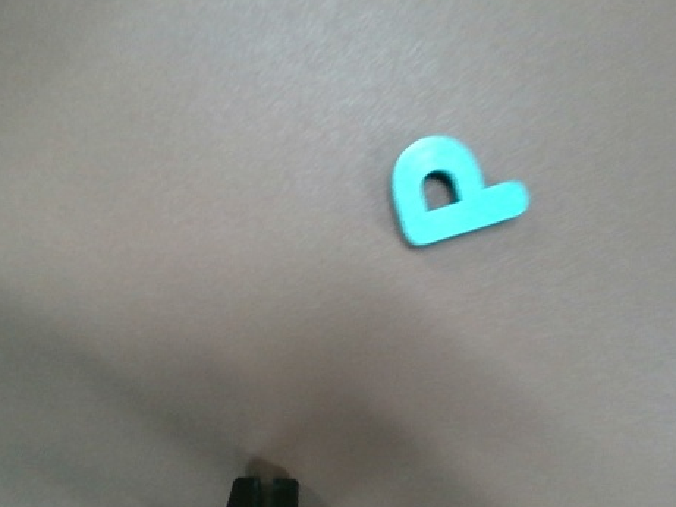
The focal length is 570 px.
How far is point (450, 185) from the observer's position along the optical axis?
0.148 metres

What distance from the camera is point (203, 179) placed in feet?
0.484

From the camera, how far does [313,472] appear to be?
0.153 meters

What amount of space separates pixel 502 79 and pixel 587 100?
0.022 meters

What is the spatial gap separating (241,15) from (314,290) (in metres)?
0.072

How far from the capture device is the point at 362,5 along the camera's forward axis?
0.482 ft

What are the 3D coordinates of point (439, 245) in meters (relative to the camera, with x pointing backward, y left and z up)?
(-0.151, -0.026, 0.002)

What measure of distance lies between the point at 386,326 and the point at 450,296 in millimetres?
19

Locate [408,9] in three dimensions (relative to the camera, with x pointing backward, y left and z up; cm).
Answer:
(-14.8, -1.7, 6.1)

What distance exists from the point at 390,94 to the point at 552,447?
0.104 meters

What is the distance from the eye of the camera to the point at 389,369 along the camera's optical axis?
5.99 inches

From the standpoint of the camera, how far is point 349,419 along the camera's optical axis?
153 millimetres

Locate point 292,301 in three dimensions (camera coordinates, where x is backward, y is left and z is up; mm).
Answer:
(-150, 12, -13)

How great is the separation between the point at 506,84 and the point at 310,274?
0.069m

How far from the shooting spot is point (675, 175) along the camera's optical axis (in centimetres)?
15.3

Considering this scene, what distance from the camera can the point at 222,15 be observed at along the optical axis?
0.146 meters

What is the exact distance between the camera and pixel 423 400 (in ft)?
0.502

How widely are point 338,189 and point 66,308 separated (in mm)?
79
